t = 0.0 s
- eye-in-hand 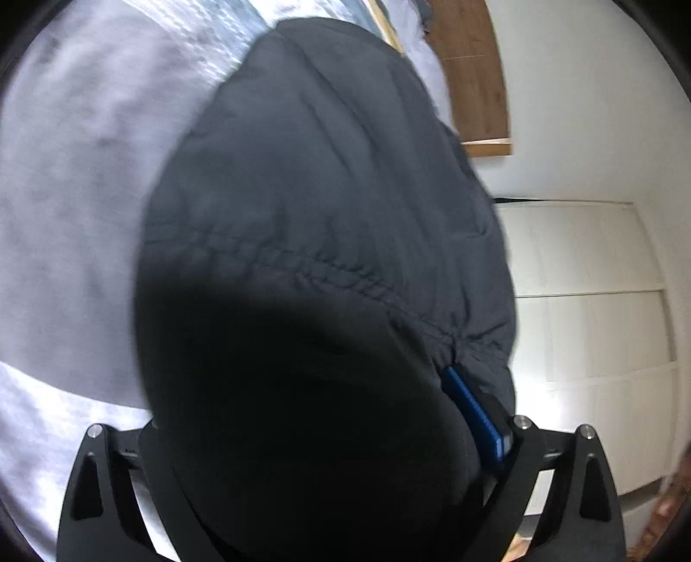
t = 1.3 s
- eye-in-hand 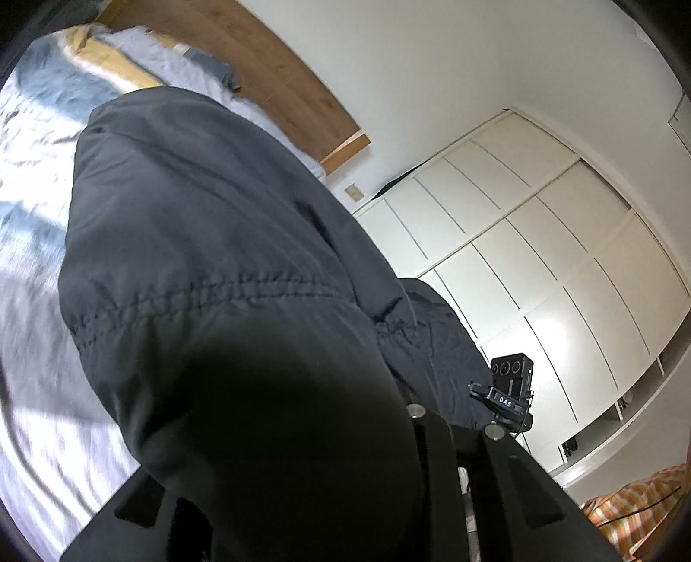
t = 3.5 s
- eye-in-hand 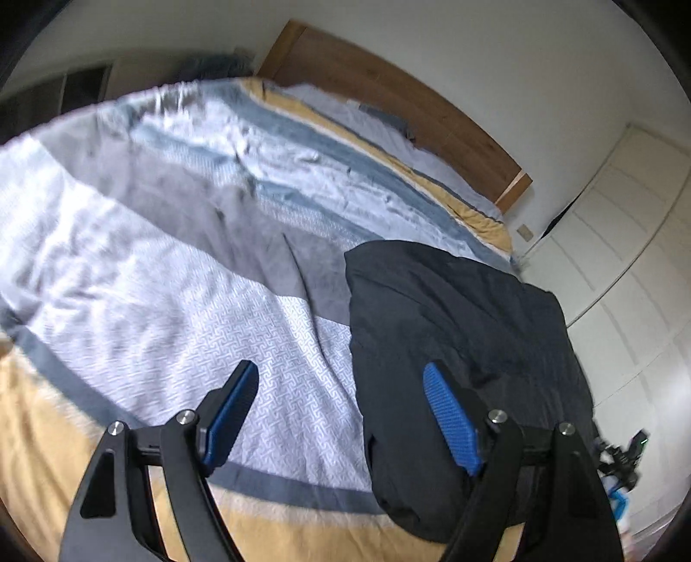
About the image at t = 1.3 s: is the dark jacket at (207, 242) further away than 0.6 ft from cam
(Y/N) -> N
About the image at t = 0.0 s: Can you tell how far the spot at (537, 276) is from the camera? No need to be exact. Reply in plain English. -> Somewhere near 5 ft.
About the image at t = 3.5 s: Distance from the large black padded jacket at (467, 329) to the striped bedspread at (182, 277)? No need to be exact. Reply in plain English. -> ~1 ft
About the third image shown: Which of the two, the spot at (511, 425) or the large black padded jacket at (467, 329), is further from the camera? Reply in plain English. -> My answer is the large black padded jacket at (467, 329).
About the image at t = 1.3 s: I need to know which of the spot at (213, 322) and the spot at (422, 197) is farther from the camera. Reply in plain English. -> The spot at (422, 197), I'd say.
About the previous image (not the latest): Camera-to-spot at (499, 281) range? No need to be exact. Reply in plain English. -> 4 ft, roughly.
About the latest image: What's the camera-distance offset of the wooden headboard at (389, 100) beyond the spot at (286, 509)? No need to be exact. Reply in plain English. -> Looks like 4 ft.
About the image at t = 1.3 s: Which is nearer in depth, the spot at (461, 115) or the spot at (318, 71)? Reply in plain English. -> The spot at (318, 71) is nearer.
